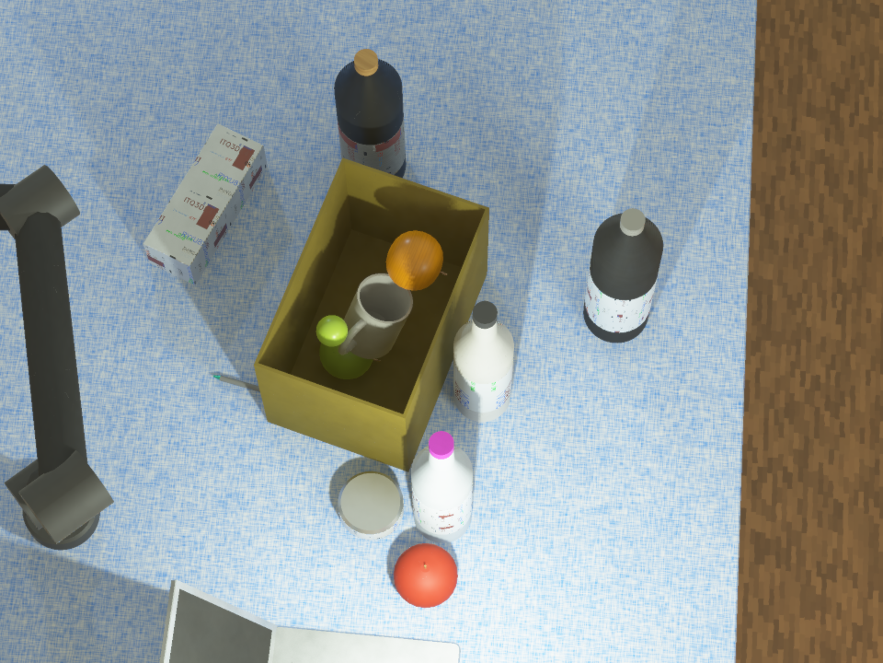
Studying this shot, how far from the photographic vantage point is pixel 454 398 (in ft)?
9.74

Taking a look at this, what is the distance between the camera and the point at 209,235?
9.845ft

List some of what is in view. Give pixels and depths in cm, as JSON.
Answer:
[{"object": "bottle", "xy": [441, 490], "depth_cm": 272.7}]

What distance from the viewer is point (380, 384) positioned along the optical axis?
117.77 inches

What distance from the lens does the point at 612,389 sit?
2.99 metres

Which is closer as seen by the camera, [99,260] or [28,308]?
[28,308]

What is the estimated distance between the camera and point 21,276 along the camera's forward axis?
2666mm

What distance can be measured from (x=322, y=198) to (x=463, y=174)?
0.20 m

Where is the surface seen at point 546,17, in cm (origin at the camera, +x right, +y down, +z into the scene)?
(14.9, -44.6, 319.0)

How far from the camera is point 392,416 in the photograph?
275.7 centimetres

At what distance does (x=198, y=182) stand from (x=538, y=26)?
0.54 m

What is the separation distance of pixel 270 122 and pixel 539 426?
1.900 ft

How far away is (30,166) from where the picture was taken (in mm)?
3112

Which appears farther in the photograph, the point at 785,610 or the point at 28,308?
the point at 785,610

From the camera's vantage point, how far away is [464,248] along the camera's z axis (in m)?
2.98

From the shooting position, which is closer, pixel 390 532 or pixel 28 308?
pixel 28 308

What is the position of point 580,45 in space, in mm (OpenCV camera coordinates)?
(197, -403, 3174)

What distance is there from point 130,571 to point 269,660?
22.2 centimetres
